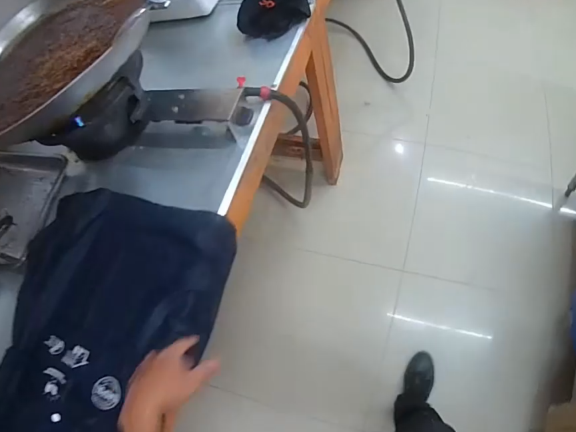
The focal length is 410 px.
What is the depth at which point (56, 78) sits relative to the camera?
664 mm

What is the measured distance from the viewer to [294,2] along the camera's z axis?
94.6 cm

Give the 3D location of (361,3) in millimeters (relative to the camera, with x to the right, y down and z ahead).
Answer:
(473, -1382, 2389)

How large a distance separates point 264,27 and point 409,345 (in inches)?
44.93

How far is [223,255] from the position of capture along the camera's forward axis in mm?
727

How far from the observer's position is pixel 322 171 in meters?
1.698

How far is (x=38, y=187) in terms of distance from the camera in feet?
3.161

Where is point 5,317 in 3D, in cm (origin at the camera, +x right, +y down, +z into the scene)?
(-63.2, 21.6, 74.0)

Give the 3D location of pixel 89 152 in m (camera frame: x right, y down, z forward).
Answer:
(-0.478, -0.158, 0.904)

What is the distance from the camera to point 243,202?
80.0cm

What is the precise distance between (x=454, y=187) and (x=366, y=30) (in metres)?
1.175

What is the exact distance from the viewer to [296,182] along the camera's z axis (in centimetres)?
182.4

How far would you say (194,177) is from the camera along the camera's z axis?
798mm

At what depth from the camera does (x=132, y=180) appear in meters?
0.843
